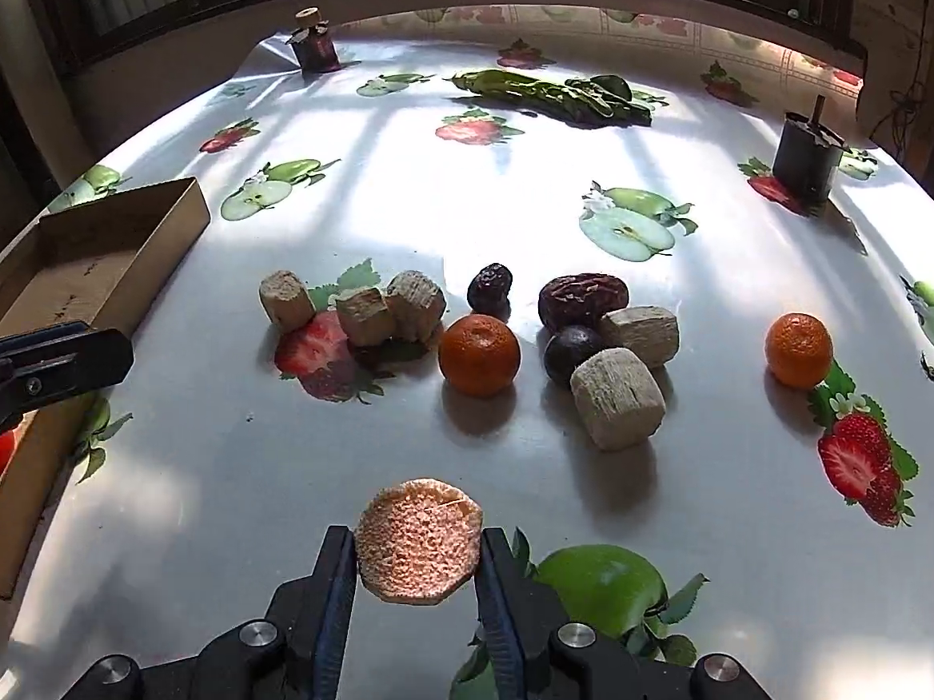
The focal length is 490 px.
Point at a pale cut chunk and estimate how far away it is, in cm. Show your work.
Position in the image: (420, 550)
Opposite edges: (356, 541), (480, 541)
Span in the image = 480 − 356 = 124 px
True span ≈ 2.8 cm
Depth = focal length × true span / span in the image = 490 × 2.8 / 124 = 11.1 cm
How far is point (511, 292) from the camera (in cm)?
23.6
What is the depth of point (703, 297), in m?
0.22
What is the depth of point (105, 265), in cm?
31.4
